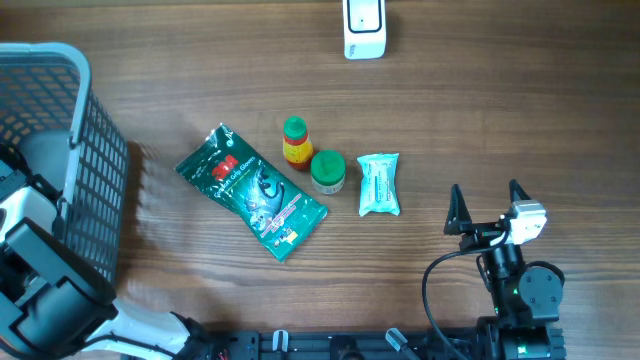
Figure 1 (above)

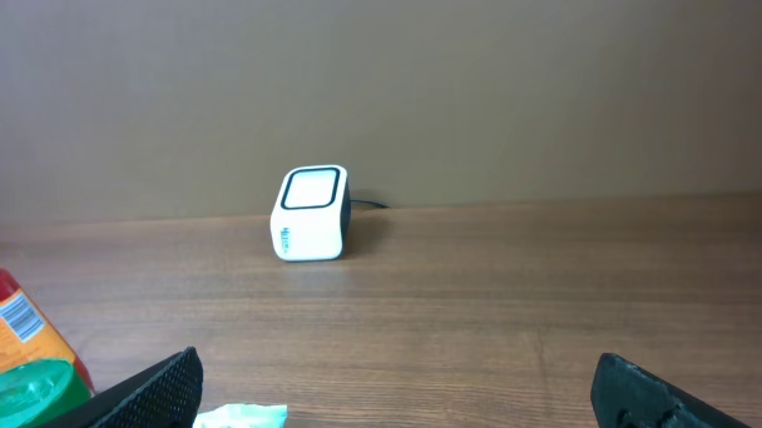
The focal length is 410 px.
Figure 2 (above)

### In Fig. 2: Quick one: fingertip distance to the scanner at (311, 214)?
Close to 0.424 metres.

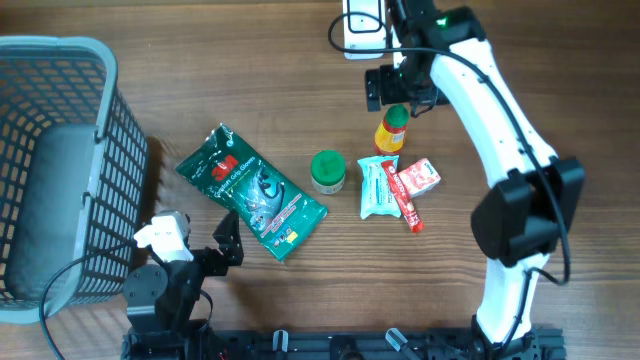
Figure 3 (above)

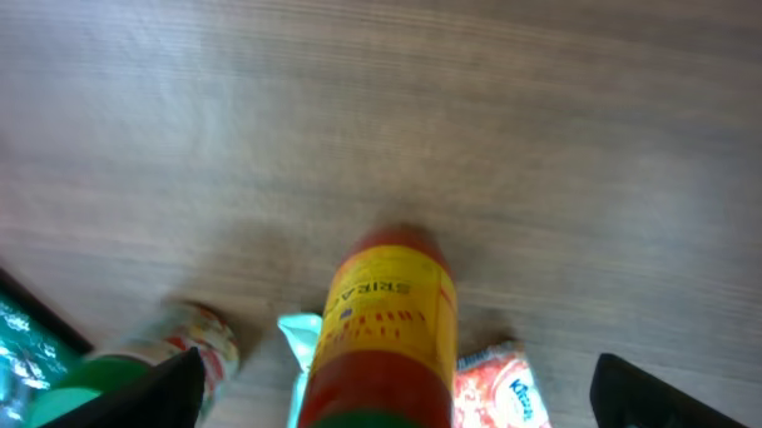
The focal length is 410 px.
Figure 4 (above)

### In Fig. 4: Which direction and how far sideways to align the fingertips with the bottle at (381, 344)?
Best guess: 0.005 metres left.

